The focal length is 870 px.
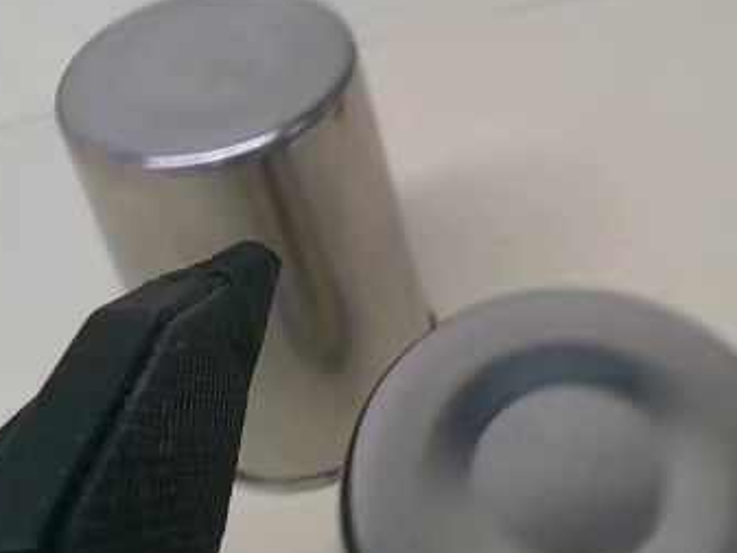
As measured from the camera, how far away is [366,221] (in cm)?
14.7

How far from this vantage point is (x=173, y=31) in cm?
14.3

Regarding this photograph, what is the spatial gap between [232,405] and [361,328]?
62 mm

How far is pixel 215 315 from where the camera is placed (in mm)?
89

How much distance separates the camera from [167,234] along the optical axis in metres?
0.133

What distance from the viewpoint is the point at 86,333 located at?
0.253 ft

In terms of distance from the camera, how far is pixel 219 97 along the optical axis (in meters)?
0.132

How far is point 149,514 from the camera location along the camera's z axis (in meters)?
0.072

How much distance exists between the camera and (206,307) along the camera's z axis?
0.087 meters

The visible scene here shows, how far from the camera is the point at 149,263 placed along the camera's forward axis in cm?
14.0

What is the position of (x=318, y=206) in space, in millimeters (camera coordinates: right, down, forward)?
(-8, -11, 137)

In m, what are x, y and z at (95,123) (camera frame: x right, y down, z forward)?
(-0.040, -0.023, 0.132)

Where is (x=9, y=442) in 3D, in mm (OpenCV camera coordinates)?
(-25, 12, 67)

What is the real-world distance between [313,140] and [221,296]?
1.74 inches
